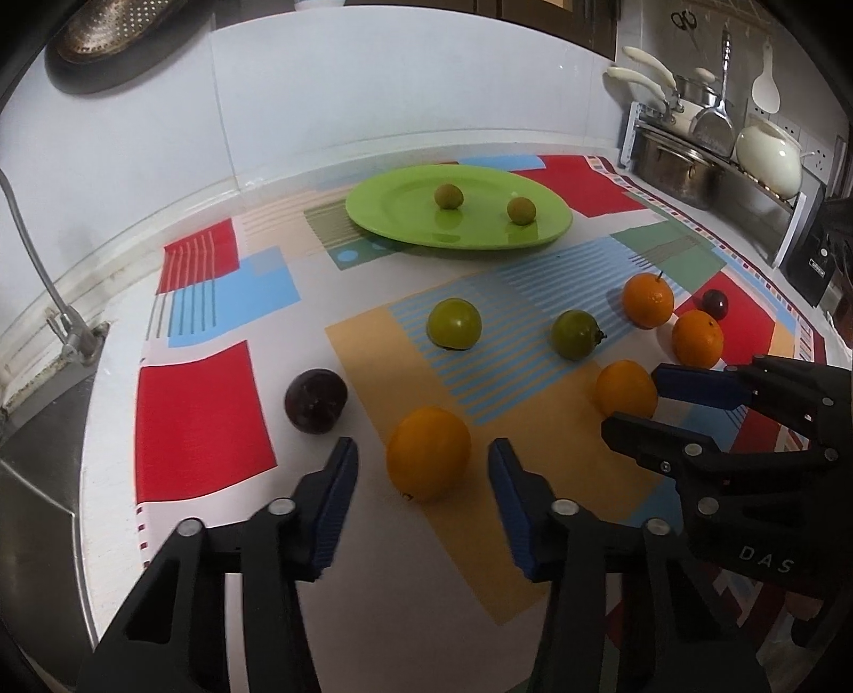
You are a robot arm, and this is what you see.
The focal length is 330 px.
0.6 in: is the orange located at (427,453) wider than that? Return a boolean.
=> true
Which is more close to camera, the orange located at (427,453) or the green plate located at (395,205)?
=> the orange
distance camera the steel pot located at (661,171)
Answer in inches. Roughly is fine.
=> about 17 in
